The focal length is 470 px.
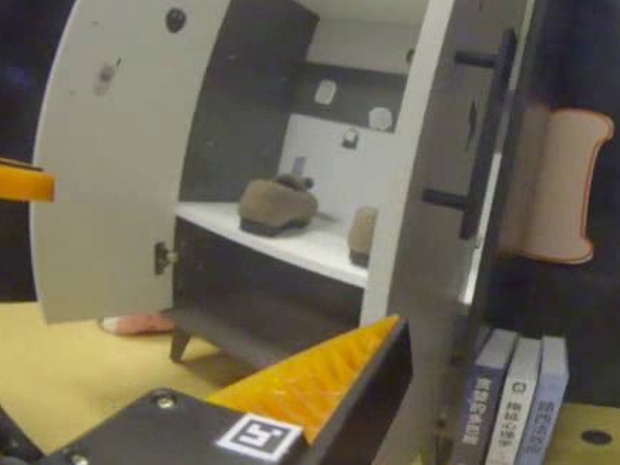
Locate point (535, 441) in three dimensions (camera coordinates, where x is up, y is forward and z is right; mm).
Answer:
(-342, 518, 256)

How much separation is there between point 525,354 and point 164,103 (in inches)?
25.51

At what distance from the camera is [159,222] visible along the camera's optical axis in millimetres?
724

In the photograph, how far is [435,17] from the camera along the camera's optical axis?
224 mm

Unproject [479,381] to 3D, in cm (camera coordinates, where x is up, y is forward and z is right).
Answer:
(-20.7, 49.4, 17.8)

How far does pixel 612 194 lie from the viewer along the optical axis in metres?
0.671

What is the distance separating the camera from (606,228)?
2.265ft

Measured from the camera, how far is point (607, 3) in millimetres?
592

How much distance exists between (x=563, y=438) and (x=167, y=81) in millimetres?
940

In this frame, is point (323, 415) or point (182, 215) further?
point (182, 215)

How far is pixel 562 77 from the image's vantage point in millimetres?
664

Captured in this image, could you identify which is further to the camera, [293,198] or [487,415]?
[293,198]

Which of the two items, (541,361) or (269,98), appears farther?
(269,98)

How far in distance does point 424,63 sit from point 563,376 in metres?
0.468

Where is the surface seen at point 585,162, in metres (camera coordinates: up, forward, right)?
(0.131, 0.683, 0.479)

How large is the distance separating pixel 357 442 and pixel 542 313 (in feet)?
2.681

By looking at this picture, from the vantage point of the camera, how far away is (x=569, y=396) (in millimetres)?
807

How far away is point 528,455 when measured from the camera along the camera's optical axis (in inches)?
20.68

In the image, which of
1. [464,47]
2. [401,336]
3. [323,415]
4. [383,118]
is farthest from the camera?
[383,118]

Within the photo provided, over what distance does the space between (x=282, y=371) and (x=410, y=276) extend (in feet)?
0.620

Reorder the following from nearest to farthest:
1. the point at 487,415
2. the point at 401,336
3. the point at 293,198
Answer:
the point at 401,336
the point at 487,415
the point at 293,198

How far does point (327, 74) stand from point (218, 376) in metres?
0.686

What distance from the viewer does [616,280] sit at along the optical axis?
2.302ft
